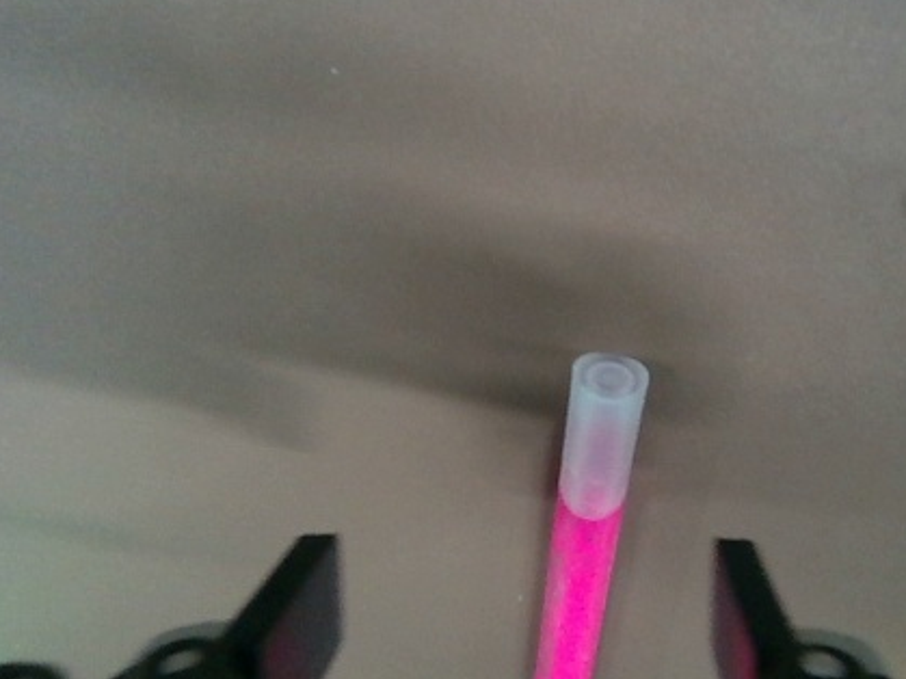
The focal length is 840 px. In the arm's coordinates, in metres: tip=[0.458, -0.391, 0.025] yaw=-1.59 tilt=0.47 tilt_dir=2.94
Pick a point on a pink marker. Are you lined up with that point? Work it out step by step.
Pink marker: at (606, 383)
Spot straight below the gripper: (544, 480)
Offset right in the image ≈ 0.015 m
Offset up in the image ≈ 0.035 m
Image right, in the arm's axes = (cos(yaw), sin(yaw)) = (cos(-1.59), sin(-1.59)) = (-0.019, -1.000)
Image up, in the arm's axes = (-sin(yaw), cos(yaw)) = (1.000, -0.019)
Move = offset right × image right + offset up × image up = 0.015 × (-0.019, -1.000) + 0.035 × (1.000, -0.019) = (0.035, -0.016) m
Goal = tip + move = (0.458, -0.391) + (0.035, -0.016) = (0.493, -0.407) m
Distance to move = √(0.035² + (-0.016)²) = 0.038 m
Lined up (within 0.02 m)? 0.038 ≥ 0.02, so no
